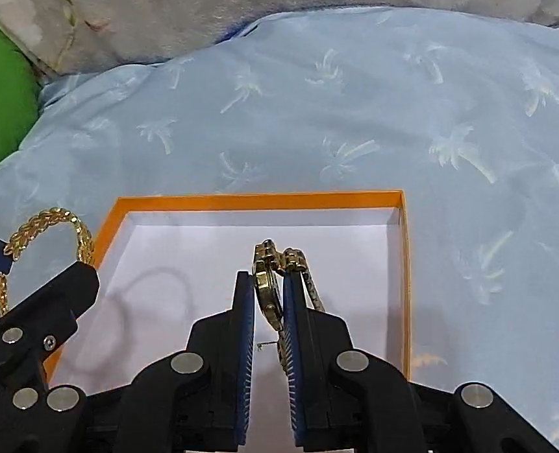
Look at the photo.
the surface at <382, 380> or the surface at <164, 176> farther away - The surface at <164, 176>
distance from the surface at <216, 138> to the surface at <132, 59> - 213 mm
the surface at <13, 120> z-depth - 447 mm
less depth (the surface at <132, 59> vs the surface at <550, 356>) - The surface at <550, 356>
depth reading for the surface at <216, 138> - 344 mm
the surface at <32, 179> range from camera - 379 mm
